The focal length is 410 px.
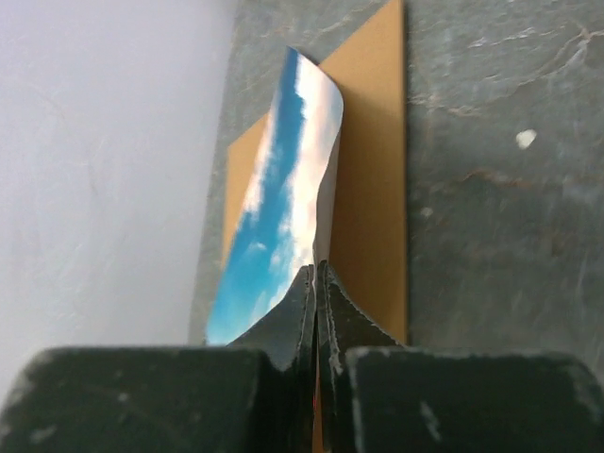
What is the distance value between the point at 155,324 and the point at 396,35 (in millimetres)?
601

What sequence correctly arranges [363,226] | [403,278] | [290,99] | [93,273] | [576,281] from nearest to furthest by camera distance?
[576,281] < [403,278] < [363,226] < [290,99] < [93,273]

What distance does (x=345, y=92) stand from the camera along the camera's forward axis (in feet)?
0.84

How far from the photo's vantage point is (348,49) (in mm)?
257

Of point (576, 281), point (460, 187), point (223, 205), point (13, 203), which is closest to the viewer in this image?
point (576, 281)

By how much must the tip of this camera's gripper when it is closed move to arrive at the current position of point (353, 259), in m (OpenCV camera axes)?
(0.024, 0.001, 0.084)

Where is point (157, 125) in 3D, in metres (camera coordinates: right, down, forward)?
(-0.205, -0.144, 0.589)

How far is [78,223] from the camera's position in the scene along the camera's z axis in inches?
23.02

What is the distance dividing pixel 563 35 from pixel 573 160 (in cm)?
4.5

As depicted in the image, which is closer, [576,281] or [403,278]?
[576,281]

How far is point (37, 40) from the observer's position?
508 mm

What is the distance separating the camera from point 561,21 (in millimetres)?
137

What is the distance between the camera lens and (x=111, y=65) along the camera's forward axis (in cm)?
54.6

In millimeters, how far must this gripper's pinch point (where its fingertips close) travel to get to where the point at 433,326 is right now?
66

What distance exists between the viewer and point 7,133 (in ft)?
1.72

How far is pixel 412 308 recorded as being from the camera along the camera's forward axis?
190mm

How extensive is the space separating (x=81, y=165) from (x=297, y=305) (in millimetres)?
560

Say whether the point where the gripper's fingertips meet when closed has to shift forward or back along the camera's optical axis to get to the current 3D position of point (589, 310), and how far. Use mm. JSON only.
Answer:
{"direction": "back", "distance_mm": 28}

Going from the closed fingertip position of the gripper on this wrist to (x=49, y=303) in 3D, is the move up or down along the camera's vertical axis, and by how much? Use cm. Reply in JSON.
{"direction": "down", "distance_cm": 9.3}

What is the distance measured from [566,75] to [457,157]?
5.1 centimetres

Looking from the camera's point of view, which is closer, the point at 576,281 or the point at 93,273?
the point at 576,281

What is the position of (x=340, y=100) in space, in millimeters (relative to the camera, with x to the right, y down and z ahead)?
(25, -80, 259)

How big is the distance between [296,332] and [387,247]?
0.427 ft

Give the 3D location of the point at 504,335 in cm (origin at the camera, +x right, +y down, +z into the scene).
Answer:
(7.5, 4.0, 14.7)

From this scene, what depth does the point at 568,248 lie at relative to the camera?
12.8 cm

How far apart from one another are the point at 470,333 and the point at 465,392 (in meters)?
0.14

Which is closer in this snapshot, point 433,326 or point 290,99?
point 433,326
